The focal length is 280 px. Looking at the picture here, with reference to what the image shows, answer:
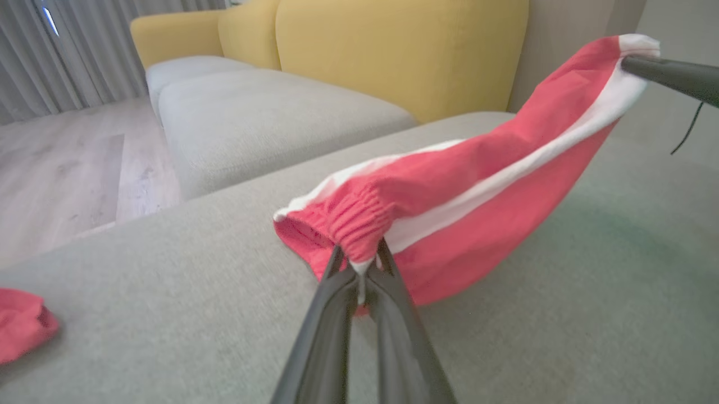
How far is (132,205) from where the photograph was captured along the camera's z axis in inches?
39.63

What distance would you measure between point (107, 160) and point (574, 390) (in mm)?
1905

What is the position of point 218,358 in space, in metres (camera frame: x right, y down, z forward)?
(-0.081, 0.083, 0.155)

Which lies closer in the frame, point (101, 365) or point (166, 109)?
point (101, 365)

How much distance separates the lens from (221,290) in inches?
7.65

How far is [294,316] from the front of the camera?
17.5cm

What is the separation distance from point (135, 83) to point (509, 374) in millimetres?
3634

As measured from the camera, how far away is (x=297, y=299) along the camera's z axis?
185 millimetres

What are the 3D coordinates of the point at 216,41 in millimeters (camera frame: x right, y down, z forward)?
(-1141, -1380, 2136)

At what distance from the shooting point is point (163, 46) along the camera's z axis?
2000 millimetres

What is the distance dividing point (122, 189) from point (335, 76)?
0.997 m

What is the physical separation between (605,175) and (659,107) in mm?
740

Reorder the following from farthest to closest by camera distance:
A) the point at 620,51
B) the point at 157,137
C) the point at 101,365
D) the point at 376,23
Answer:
the point at 157,137, the point at 376,23, the point at 620,51, the point at 101,365

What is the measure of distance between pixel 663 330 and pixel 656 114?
0.948 meters

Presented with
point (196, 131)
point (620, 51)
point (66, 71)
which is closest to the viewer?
point (620, 51)

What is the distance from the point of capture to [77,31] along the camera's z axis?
220.9 centimetres

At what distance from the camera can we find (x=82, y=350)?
0.524ft

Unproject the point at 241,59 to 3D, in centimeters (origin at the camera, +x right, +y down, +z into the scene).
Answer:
(-80.5, -105.8, 183.5)

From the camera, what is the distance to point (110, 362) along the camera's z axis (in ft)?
0.505

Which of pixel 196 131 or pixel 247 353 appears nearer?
pixel 247 353

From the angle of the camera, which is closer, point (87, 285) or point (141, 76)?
point (87, 285)

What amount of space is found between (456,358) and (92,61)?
11.939 feet

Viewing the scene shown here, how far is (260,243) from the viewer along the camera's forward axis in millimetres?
232
